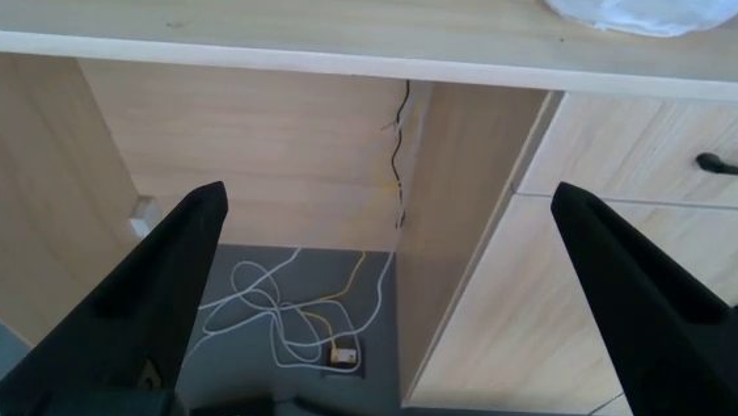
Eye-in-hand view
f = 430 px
<question>Estimate the distance between the camera and point (566, 373). Give it in millimetres.</question>
<answer>832 mm</answer>
<question>I want the one farther from the camera, point (346, 285) or point (125, 225).</question>
<answer>point (346, 285)</answer>
<question>distance from camera to point (157, 80)? Give it in millimetres.</question>
<answer>892 mm</answer>
<question>Which one's further back, point (269, 1) or point (513, 269)?</question>
<answer>point (513, 269)</answer>
<question>For this image, determine the depth of point (253, 339). Give it in millimetres.</question>
<answer>1146 mm</answer>
<question>What is the Euclidean distance between point (125, 225) and point (253, 339)? Give it in millimetres.</question>
<answer>438 mm</answer>
<question>Distance between point (513, 269) and point (566, 373) please
Give it in millimetres.</question>
<answer>401 mm</answer>
<question>Please determine how far apart point (269, 1) and point (157, 80) are. Give it in millimetres.</question>
<answer>635 mm</answer>
